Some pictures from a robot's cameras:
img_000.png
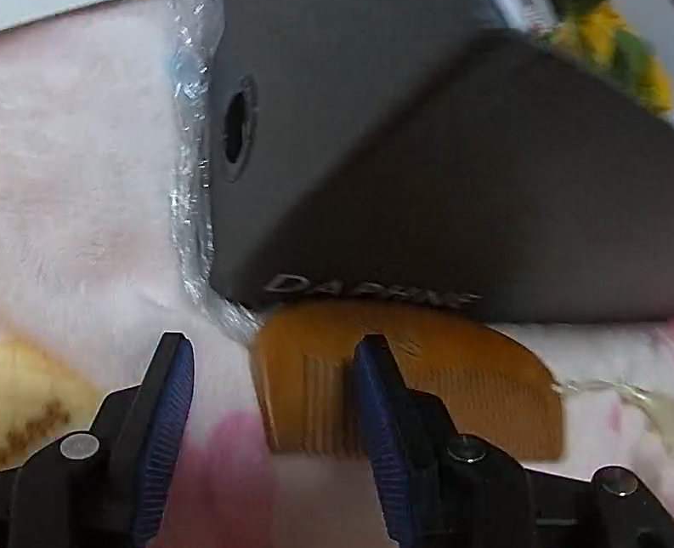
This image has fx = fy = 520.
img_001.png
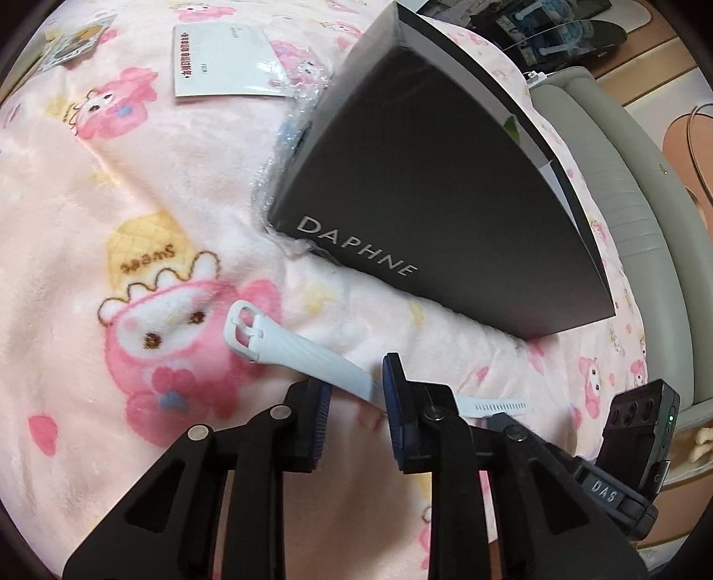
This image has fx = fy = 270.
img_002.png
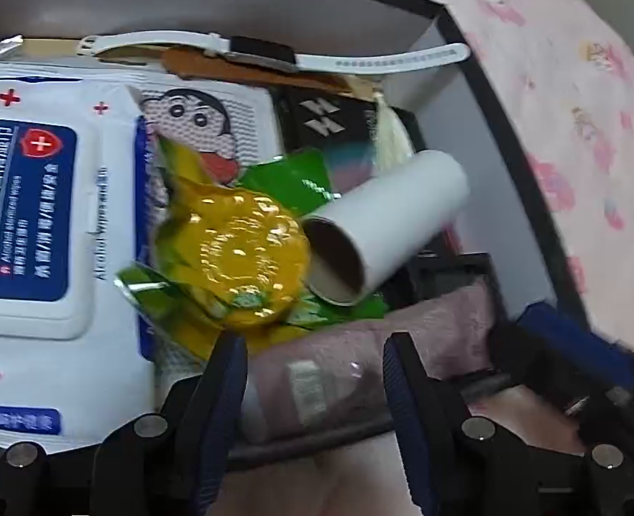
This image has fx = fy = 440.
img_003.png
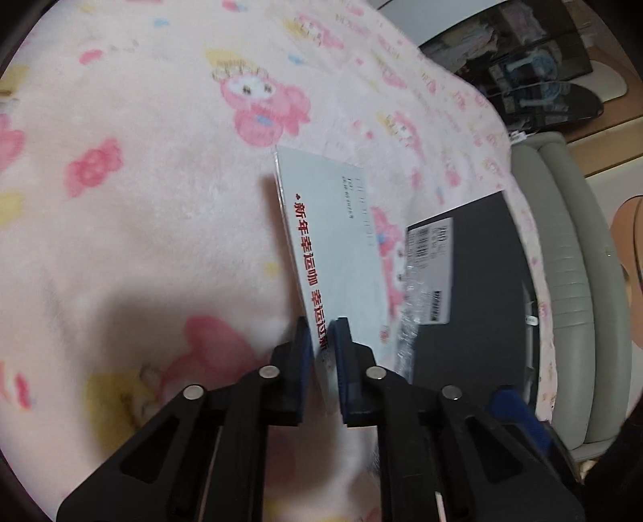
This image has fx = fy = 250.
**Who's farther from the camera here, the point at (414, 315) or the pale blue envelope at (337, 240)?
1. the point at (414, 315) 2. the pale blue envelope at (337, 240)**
1. the point at (414, 315)

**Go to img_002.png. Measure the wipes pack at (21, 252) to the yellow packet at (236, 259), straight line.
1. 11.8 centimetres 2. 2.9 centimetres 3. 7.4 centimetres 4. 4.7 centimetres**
3. 7.4 centimetres

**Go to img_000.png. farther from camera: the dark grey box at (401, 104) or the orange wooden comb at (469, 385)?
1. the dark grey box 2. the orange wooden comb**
2. the orange wooden comb

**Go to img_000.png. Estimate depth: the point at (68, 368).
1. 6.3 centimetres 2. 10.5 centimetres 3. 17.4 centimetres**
2. 10.5 centimetres

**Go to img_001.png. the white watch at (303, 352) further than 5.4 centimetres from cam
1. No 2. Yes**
2. Yes

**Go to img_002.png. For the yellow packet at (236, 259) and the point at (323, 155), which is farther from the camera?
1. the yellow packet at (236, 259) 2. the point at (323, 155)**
2. the point at (323, 155)

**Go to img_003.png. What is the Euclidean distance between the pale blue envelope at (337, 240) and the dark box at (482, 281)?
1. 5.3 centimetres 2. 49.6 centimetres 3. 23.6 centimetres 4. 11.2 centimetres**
4. 11.2 centimetres

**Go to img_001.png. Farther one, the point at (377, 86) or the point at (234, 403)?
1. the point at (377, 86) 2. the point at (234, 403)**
2. the point at (234, 403)

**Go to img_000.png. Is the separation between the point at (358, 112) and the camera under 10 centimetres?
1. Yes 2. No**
1. Yes

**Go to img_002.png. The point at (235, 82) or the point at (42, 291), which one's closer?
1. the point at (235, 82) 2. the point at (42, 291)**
2. the point at (42, 291)

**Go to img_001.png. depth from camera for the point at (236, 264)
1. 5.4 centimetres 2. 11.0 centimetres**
2. 11.0 centimetres

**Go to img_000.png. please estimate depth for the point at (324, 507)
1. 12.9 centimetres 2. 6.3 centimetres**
1. 12.9 centimetres

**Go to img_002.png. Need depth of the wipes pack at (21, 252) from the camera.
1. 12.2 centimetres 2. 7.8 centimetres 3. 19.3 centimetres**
1. 12.2 centimetres

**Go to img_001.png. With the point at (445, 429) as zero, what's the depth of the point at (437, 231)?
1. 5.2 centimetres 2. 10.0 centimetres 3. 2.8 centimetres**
1. 5.2 centimetres

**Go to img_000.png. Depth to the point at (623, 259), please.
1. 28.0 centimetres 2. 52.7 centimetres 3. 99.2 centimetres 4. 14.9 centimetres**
4. 14.9 centimetres

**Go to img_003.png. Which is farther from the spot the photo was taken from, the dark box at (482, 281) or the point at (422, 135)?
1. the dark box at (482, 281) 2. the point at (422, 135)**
2. the point at (422, 135)

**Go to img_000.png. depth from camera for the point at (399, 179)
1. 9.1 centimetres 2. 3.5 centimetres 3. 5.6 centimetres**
1. 9.1 centimetres

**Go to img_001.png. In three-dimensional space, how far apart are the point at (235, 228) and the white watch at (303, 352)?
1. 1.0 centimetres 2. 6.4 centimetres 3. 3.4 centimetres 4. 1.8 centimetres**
2. 6.4 centimetres

